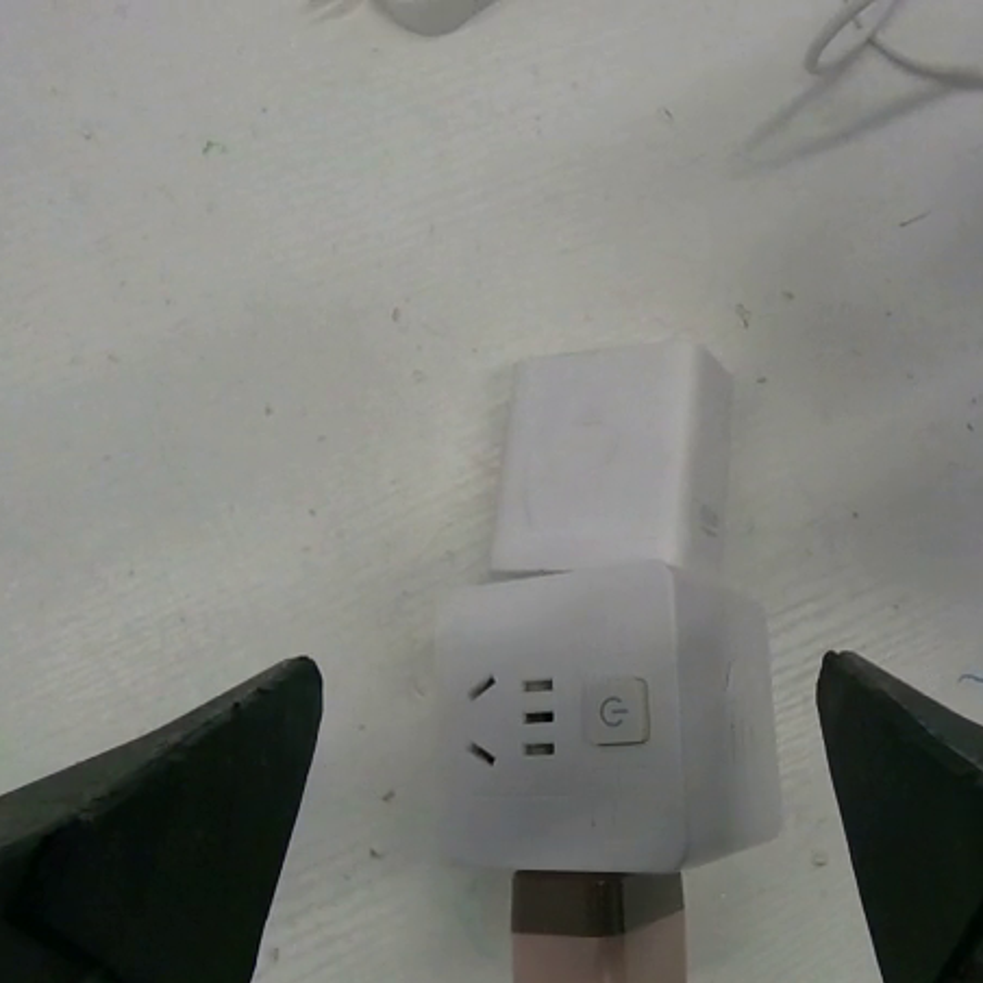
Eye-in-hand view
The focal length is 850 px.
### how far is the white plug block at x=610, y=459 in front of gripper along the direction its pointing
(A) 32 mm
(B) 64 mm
(B) 64 mm

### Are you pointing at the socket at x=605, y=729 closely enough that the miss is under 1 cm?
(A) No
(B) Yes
(A) No

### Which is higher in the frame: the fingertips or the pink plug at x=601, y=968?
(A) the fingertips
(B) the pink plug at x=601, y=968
(A) the fingertips

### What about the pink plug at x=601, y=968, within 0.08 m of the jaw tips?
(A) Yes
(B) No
(A) Yes

